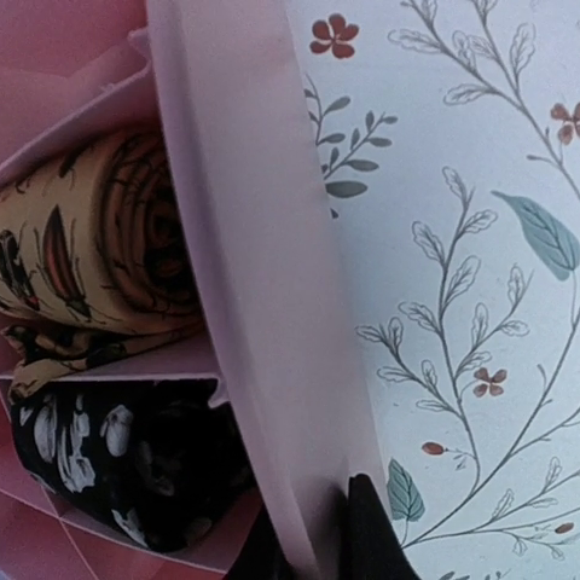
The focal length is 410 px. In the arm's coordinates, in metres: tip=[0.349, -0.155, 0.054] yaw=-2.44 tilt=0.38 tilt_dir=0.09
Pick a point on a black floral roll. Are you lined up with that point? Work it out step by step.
Black floral roll: pixel (140, 453)
Where the gripper would land: (363, 410)
Offset right in the image ≈ -0.037 m
Offset up in the image ≈ 0.015 m (as if seen from straight overhead; perspective puts the point's pixel below the landing spot)
Image right, in the arm's axes = (cos(yaw), sin(yaw)) = (cos(-2.44), sin(-2.44)) = (-0.764, -0.645)
Image up, in the arm's axes = (-sin(yaw), cos(yaw)) = (0.645, -0.764)
Move = offset right × image right + offset up × image up = -0.037 × (-0.764, -0.645) + 0.015 × (0.645, -0.764) = (0.038, 0.012) m
New position = tip + move = (0.349, -0.155) + (0.038, 0.012) = (0.387, -0.143) m
Distance to move = √(0.038² + 0.012²) = 0.040 m
Lined up (within 0.02 m)? 0.040 ≥ 0.02, so no
